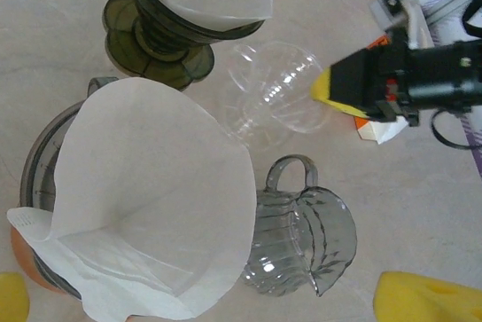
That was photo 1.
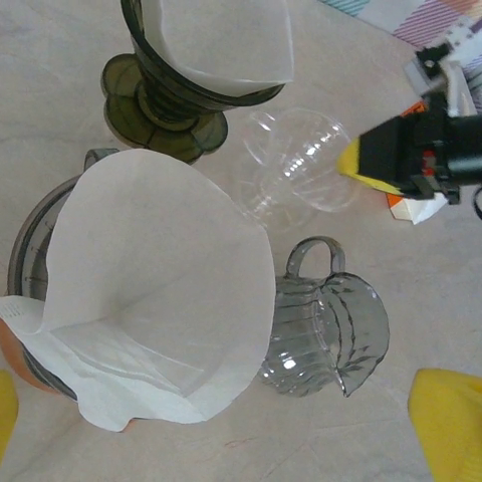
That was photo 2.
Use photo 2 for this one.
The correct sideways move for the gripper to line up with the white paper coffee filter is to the left.
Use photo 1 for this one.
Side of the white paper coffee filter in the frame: left.
